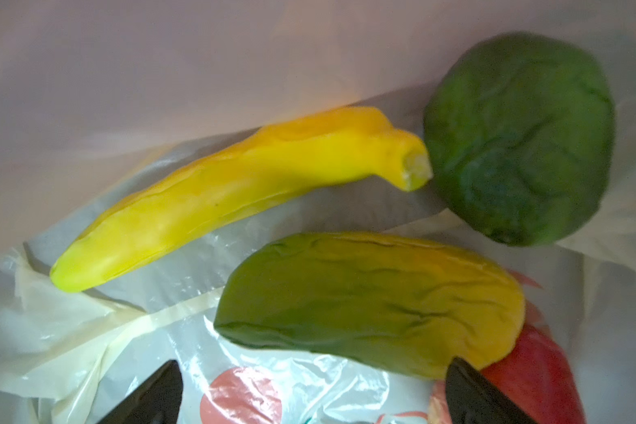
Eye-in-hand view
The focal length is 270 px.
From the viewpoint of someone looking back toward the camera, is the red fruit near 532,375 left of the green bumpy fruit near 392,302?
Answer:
Yes
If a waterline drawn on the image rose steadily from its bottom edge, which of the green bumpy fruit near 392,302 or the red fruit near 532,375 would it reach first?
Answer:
The red fruit
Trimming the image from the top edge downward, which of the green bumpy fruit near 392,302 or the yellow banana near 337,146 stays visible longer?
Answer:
The green bumpy fruit
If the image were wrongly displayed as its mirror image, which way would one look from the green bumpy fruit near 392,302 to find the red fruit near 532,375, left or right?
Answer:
Left
